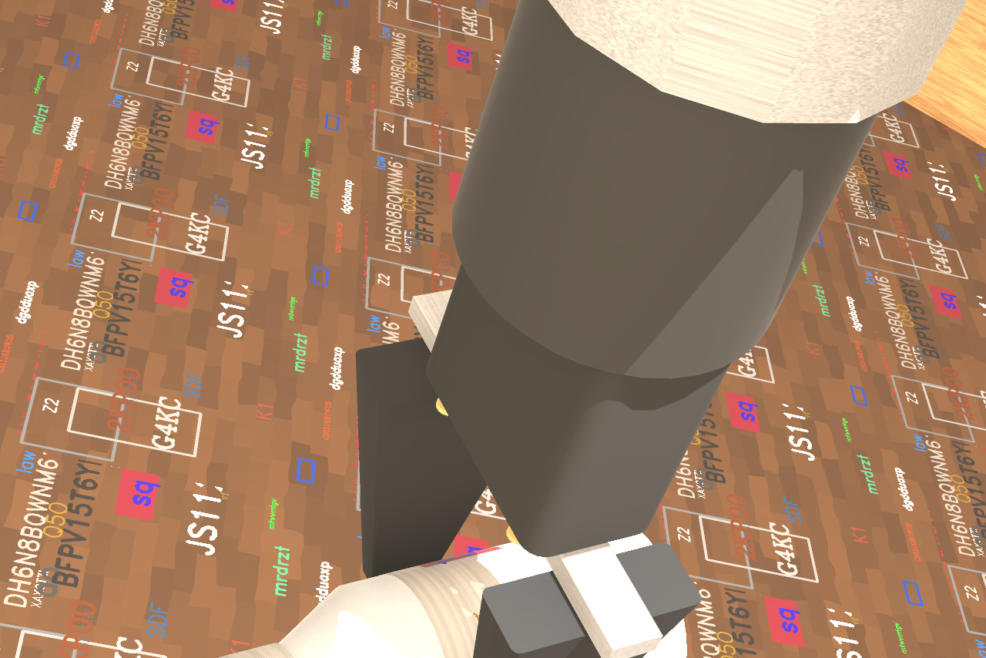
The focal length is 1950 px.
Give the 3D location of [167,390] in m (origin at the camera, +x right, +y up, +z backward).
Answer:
(-0.365, -0.069, -2.185)

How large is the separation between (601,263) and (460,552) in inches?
71.53

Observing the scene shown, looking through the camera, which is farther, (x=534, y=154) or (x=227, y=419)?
(x=227, y=419)

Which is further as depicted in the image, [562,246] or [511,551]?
[511,551]

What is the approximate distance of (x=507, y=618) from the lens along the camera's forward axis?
1.238ft

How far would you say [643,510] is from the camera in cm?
38.0

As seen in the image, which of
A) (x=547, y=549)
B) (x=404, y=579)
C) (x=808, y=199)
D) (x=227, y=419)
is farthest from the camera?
(x=227, y=419)

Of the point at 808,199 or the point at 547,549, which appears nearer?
the point at 808,199

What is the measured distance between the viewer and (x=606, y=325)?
328 mm

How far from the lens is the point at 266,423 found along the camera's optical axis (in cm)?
219.0

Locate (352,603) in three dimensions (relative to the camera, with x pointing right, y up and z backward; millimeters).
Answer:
(-31, -61, -436)

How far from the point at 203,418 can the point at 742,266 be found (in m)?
1.88

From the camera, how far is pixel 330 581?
202.6 centimetres

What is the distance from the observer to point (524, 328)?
1.102ft

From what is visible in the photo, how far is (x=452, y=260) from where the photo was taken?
8.361ft

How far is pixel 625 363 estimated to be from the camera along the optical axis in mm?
334

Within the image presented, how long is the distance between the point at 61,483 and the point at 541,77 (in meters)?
1.78

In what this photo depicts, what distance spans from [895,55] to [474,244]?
0.09m

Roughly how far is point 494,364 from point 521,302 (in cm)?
4.3

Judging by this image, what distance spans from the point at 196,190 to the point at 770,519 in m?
0.84

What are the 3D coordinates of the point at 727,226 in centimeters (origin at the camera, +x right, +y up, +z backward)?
(3.7, 1.6, -31.1)

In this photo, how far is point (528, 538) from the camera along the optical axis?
375mm

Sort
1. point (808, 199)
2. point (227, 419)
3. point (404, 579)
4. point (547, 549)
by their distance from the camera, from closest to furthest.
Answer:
point (808, 199), point (547, 549), point (404, 579), point (227, 419)
